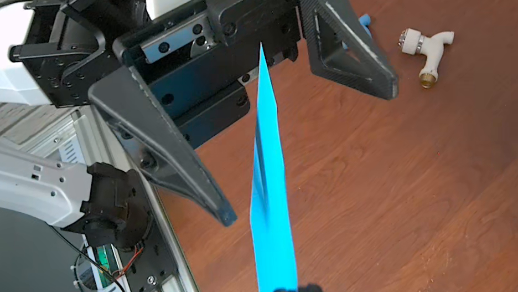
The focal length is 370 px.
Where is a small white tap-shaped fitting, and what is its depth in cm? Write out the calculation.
Pixel: (413, 43)
Edge pixels: (398, 43), (439, 60)
Size in the image = sqrt((439 - 398)**2 + (60 - 43)**2) = 44 px
Physical size ~ 7.1 cm
Depth = focal length * physical size / size in the image = 370 * 7.1 / 44 = 59.7 cm
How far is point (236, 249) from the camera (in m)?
0.542
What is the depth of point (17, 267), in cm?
61.2
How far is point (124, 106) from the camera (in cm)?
16.8
